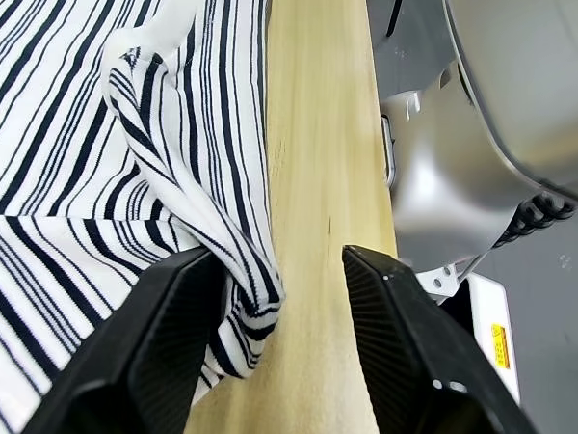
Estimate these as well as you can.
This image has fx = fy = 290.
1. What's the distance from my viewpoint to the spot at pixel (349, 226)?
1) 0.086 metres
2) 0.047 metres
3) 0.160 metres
3) 0.160 metres
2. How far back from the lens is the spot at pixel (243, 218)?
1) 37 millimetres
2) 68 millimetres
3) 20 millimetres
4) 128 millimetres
4) 128 millimetres
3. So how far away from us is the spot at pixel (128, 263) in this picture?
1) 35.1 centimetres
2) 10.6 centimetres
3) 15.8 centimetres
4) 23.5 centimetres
2) 10.6 centimetres
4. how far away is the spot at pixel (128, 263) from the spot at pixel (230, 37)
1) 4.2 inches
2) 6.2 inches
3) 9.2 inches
2) 6.2 inches
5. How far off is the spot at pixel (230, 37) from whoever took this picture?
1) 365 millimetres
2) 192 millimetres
2) 192 millimetres
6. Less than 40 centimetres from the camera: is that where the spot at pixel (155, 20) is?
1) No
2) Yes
2) Yes
